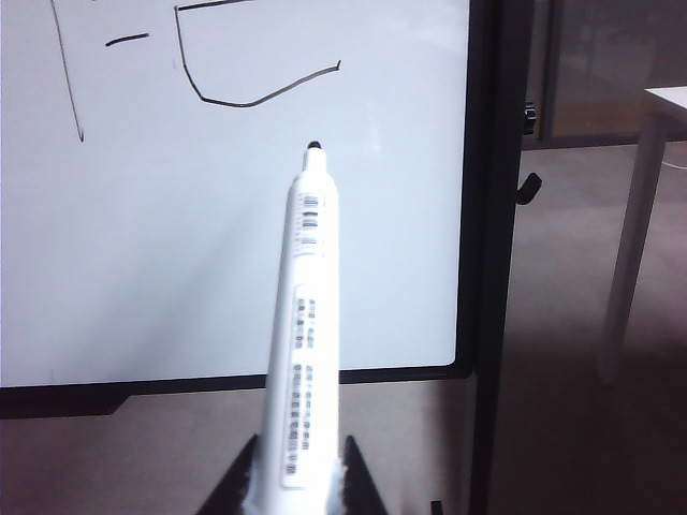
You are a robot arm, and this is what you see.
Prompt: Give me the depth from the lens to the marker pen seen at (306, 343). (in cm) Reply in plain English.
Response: Along the camera's viewing axis, the marker pen seen at (306, 343) is 10.0 centimeters out.

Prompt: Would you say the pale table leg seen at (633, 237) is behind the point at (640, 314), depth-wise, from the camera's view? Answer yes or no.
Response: No.

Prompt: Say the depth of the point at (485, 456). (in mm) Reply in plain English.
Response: The distance between the lens and the point at (485, 456) is 500 millimeters.

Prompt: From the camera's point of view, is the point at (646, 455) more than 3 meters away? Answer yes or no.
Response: No.

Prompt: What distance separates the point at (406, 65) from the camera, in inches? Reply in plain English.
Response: The z-distance from the camera to the point at (406, 65) is 13.2 inches.

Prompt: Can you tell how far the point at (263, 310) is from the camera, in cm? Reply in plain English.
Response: The point at (263, 310) sits 42.8 centimeters from the camera.

